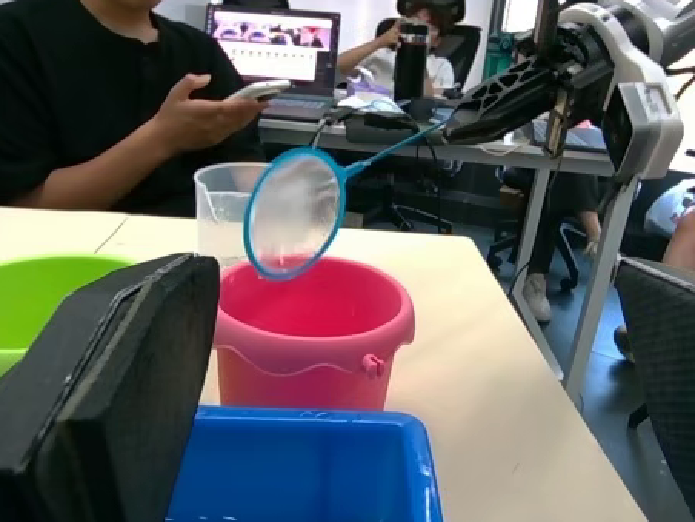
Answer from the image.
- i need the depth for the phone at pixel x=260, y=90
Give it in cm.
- about 88.8 centimeters
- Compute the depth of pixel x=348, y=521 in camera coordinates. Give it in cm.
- about 26.6 centimeters
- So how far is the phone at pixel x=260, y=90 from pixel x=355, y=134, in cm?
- about 33.6 centimeters
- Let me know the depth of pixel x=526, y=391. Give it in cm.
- about 42.6 centimeters
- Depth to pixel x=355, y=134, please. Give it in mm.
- about 1192 millimeters
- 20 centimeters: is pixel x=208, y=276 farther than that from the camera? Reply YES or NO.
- NO
